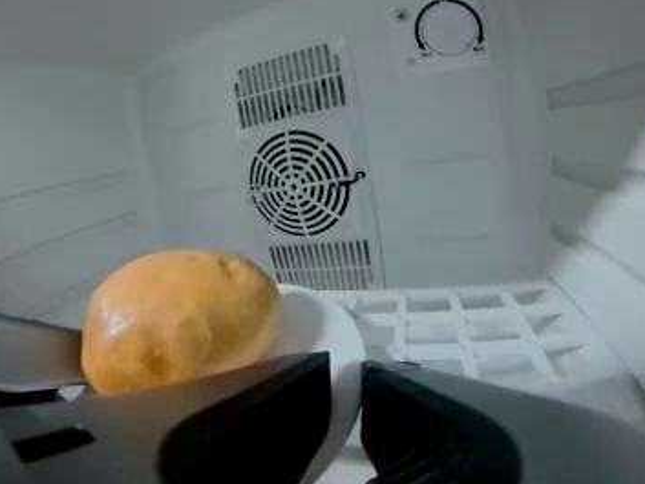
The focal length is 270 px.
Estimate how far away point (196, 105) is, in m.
0.21
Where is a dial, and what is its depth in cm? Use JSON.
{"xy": [448, 28], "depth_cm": 15.4}
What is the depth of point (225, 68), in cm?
19.6
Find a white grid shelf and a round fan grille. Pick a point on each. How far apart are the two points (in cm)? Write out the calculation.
White grid shelf: pixel (472, 315), depth ≈ 15.3 cm
Round fan grille: pixel (300, 181), depth ≈ 19.4 cm
Gap across the image ≈ 13.8 cm
Depth gap = 19.4 - 15.3 = 4.1 cm
Straight-line distance = √(gap across the image² + depth gap²) = √(13.8² + 4.1²) = 14.4 cm
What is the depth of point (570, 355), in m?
0.10
